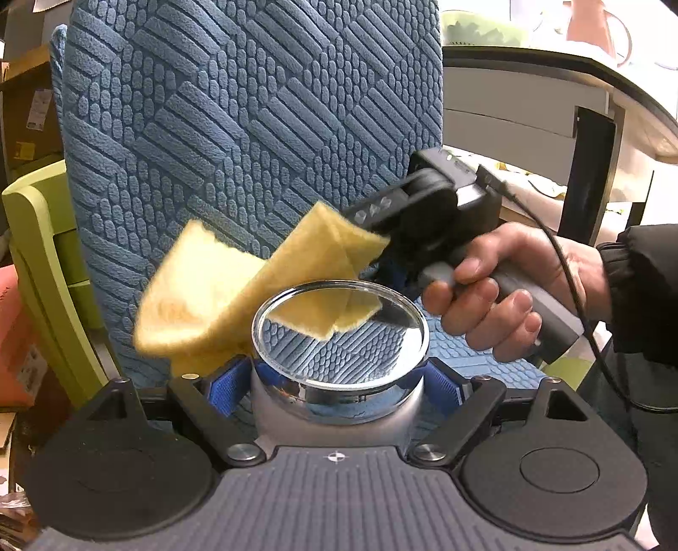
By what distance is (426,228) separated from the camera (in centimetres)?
17.8

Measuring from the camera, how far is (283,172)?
23.8cm

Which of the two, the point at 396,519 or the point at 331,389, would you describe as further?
the point at 331,389

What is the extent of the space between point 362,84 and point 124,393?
11.07 inches

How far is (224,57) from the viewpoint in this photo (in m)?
0.175

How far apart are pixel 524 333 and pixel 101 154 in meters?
0.296

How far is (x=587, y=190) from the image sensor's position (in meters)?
0.315

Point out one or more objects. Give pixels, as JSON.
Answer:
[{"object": "container", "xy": [339, 364]}, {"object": "yellow cloth", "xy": [237, 292]}, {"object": "cable", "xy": [568, 271]}]

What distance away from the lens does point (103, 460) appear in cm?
4.6

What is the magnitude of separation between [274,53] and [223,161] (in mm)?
96

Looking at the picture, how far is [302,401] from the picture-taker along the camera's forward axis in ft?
0.333

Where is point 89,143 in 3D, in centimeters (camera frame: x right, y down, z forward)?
(-16.2, -9.3, 14.6)

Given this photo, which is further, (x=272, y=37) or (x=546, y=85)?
(x=546, y=85)

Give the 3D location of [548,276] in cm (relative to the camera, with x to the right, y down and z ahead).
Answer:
(14.5, -0.6, 18.1)

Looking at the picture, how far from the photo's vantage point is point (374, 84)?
246 mm

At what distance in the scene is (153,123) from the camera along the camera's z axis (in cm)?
16.7

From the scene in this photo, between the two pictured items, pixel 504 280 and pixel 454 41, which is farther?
pixel 454 41

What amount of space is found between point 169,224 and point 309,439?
0.173 meters
